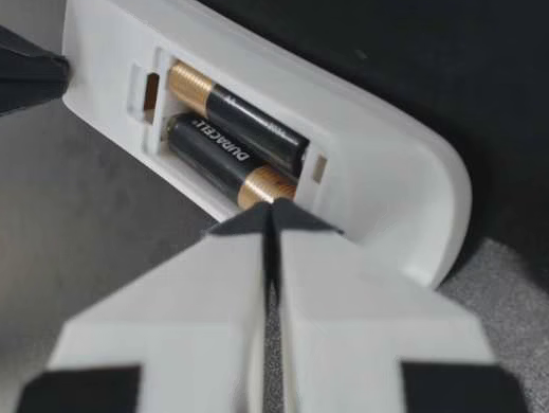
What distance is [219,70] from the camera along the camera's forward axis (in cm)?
16.3

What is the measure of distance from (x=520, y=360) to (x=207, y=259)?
95 millimetres

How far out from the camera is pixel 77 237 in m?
0.282

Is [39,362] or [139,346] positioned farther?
[39,362]

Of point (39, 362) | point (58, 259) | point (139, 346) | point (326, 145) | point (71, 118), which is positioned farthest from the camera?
point (39, 362)

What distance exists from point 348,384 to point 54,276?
0.266 meters

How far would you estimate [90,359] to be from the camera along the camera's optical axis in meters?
0.064

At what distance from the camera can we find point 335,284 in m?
0.079

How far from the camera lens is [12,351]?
0.355 m

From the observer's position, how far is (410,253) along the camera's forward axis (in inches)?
5.88

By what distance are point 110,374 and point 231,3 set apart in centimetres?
14.9

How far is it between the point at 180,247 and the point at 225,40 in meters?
0.084

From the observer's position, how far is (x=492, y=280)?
0.153 metres

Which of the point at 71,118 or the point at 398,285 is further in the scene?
the point at 71,118

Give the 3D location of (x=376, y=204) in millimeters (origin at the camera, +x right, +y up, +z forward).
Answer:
(22, 0, 146)

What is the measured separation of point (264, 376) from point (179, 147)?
7.9 centimetres

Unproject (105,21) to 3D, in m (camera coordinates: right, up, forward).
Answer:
(-0.048, 0.052, 0.191)

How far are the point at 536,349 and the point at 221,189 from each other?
8.6cm

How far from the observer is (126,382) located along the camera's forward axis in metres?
0.061

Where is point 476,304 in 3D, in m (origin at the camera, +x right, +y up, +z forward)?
(0.047, -0.023, 0.158)

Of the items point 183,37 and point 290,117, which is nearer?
point 290,117

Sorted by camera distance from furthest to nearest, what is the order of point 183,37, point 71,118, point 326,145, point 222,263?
point 71,118, point 183,37, point 326,145, point 222,263

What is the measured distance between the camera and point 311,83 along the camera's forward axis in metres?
0.159
